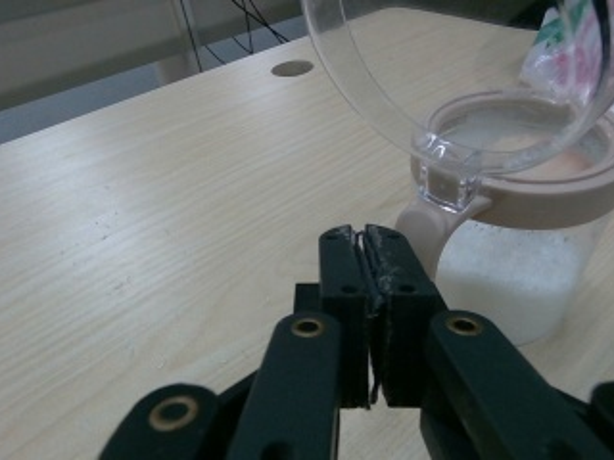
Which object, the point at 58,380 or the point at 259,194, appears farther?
the point at 259,194

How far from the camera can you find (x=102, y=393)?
0.193 m

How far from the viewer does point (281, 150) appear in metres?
0.337

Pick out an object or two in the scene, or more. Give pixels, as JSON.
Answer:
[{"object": "lid", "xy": [484, 66]}]

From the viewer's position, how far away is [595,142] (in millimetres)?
148

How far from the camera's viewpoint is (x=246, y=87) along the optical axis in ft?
1.449

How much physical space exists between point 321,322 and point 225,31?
5.278 feet

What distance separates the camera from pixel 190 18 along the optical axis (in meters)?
1.406

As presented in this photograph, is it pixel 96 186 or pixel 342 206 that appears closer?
pixel 342 206

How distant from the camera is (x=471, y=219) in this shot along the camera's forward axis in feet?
0.456

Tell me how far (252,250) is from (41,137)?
287 millimetres

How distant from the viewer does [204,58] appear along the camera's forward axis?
1514 mm

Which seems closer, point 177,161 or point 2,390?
point 2,390

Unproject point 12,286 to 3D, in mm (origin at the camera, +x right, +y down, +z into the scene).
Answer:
(-175, 34, 253)

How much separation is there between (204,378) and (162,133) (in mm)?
260

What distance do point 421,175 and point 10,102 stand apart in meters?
1.414

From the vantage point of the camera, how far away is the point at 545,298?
0.532 ft

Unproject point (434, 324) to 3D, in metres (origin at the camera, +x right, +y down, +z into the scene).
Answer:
(0.022, 0.017, 0.072)
